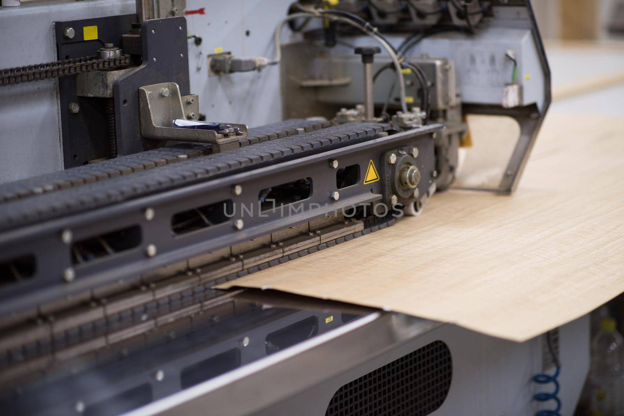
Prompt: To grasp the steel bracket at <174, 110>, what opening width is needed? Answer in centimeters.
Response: 8.7 cm

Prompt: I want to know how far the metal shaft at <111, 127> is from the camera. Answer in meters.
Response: 2.113 m

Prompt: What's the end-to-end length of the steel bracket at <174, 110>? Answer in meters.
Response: 0.186 m

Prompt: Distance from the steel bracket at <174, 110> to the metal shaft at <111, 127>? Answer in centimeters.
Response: 11.7 cm

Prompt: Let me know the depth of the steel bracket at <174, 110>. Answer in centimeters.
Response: 214.7 cm

